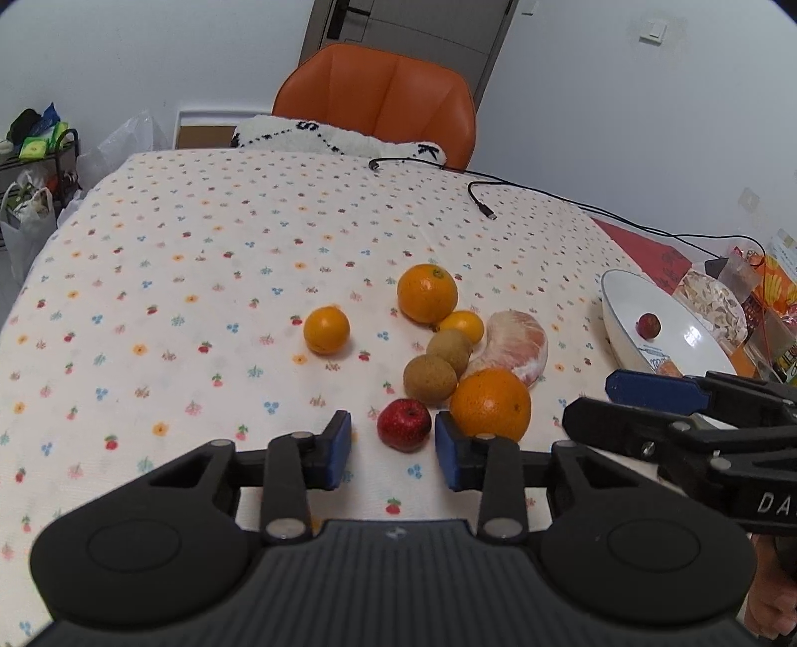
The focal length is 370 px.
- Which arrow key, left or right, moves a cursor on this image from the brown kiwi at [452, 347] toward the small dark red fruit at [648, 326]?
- right
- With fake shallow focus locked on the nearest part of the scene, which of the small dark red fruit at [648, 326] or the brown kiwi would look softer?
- the small dark red fruit
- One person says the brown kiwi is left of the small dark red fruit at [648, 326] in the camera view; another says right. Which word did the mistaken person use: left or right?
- right
